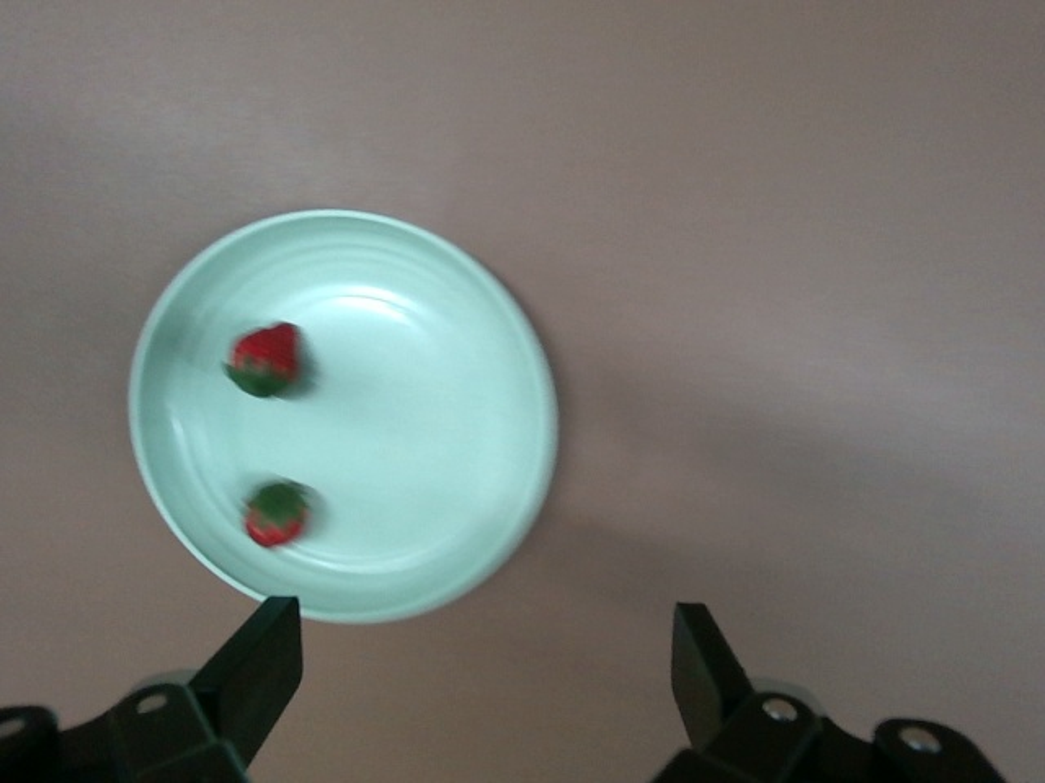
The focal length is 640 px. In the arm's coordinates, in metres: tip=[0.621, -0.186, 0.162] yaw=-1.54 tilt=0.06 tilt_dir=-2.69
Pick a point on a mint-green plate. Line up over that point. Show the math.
Mint-green plate: pixel (415, 428)
Going straight down, the gripper lands at: (499, 481)
Gap right in the picture ≈ -0.042 m
Gap up in the picture ≈ 0.026 m
Picture right, in the arm's axes = (cos(yaw), sin(yaw)) = (cos(-1.54), sin(-1.54)) = (0.031, -1.000)
Picture up, in the arm's axes = (-sin(yaw), cos(yaw)) = (1.000, 0.031)
Move = gap right × picture right + gap up × picture up = -0.042 × (0.031, -1.000) + 0.026 × (1.000, 0.031) = (0.025, 0.043) m
New position = tip + move = (0.621, -0.186) + (0.025, 0.043) = (0.646, -0.143) m
Length of the move = √(0.025² + 0.043²) = 0.050 m
Lined up to begin with (within 0.02 m)? 0.050 ≥ 0.02, so no
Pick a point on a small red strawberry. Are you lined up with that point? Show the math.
Small red strawberry: pixel (263, 367)
Going straight down, the gripper lands at: (499, 481)
Gap right in the picture ≈ -0.105 m
Gap up in the picture ≈ 0.061 m
Picture right, in the arm's axes = (cos(yaw), sin(yaw)) = (cos(-1.54), sin(-1.54)) = (0.031, -1.000)
Picture up, in the arm's axes = (-sin(yaw), cos(yaw)) = (1.000, 0.031)
Move = gap right × picture right + gap up × picture up = -0.105 × (0.031, -1.000) + 0.061 × (1.000, 0.031) = (0.058, 0.107) m
New position = tip + move = (0.621, -0.186) + (0.058, 0.107) = (0.679, -0.079) m
Length of the move = √(0.058² + 0.107²) = 0.122 m
Lined up (within 0.02 m)? 0.122 ≥ 0.02, so no
